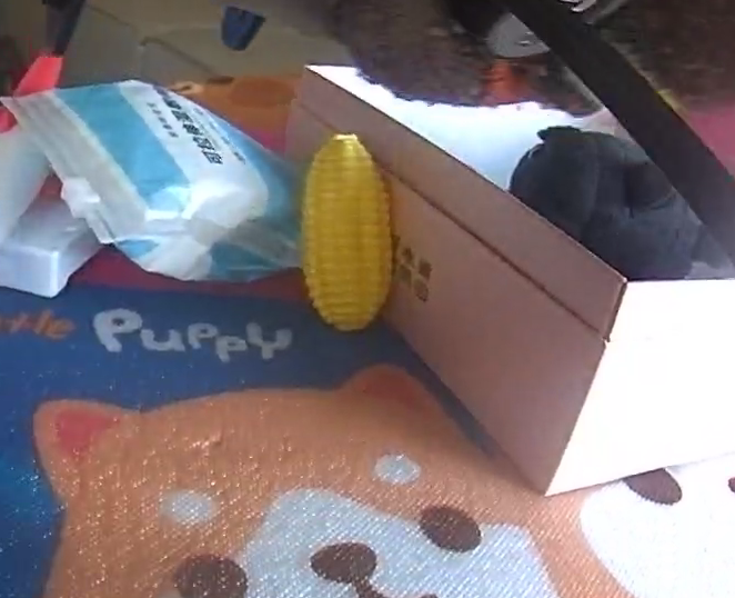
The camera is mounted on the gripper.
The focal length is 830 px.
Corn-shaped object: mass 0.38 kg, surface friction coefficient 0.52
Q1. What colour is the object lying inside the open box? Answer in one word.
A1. Black

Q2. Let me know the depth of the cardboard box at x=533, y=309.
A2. That's 0.228m.

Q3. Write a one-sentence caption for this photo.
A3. Various items, including an open box and a plastic packet, sit on a cartoon-printed cloth.

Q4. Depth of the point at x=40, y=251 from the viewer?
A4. 0.255m, roughly.

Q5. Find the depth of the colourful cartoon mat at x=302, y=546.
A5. It's about 0.189m away.

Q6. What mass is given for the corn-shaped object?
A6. 0.38 kg

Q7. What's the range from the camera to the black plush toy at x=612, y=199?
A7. It's 0.308m away.

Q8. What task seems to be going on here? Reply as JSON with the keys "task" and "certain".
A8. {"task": "possibly picking up or sorting objects around an open box", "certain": false}

